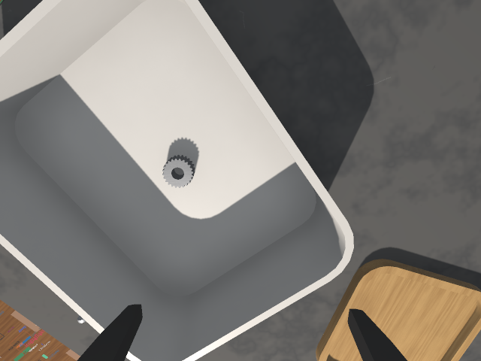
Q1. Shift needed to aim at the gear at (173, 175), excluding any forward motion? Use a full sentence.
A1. In the wrist camera view, aligning the jaws with the gear at (173, 175) takes a move of 6 centimetres to the left and 0 centimetres up.

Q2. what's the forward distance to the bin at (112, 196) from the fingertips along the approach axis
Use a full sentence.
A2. Counting only the direction the gripper points, the bin at (112, 196) is ahead of the jaw tips by 16 centimetres.

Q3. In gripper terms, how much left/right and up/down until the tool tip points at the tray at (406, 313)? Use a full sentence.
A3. To point right at the tray at (406, 313), I need to shift 16 centimetres to the right and 14 centimetres down.

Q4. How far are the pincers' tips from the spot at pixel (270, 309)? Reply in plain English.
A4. Straight-line range from the fingertips to the spot at pixel (270, 309): 12 centimetres.

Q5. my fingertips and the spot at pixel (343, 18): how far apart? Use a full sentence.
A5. Measured from the fingertips, the spot at pixel (343, 18) is 22 centimetres away.

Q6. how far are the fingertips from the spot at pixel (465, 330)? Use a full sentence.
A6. The separation between the fingertips and the spot at pixel (465, 330) measures 32 centimetres.

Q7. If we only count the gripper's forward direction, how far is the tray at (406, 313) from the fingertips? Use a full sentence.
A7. In the gripper's forward direction, the gap from the tips to the tray at (406, 313) measures 17 centimetres.

